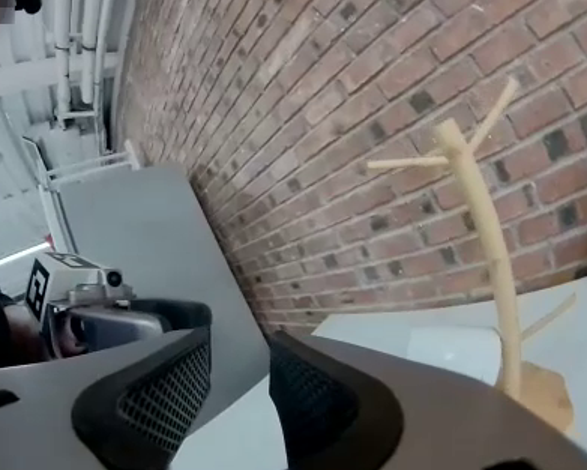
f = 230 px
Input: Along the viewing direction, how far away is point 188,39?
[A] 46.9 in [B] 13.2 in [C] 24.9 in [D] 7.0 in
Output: [C]
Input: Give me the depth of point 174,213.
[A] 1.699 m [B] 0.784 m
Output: [B]
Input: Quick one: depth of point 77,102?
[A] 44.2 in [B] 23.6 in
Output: [A]
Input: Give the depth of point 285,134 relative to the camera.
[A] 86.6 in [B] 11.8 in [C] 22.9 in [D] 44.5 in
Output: [C]
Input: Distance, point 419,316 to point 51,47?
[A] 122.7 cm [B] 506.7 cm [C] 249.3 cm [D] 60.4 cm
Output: [C]
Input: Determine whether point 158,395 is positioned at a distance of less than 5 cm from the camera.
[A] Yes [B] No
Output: [B]
